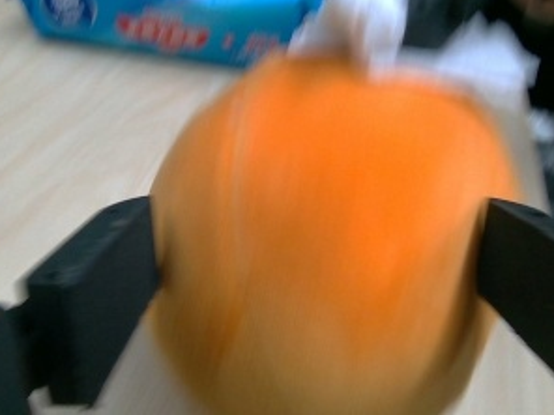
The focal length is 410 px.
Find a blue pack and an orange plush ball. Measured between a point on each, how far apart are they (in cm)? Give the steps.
Blue pack: pixel (210, 14), depth: about 26.3 cm
Orange plush ball: pixel (334, 171), depth: about 9.5 cm
Gap in the image plane: about 12.5 cm
Depth gap = 26.3 - 9.5 = 16.8 cm
Distance = sqrt(gap in the image plane^2 + depth gap^2) = sqrt(12.5^2 + 16.8^2) = 20.9 cm
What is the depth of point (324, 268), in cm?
7.8
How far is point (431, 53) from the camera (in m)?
0.121
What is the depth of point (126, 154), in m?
0.225
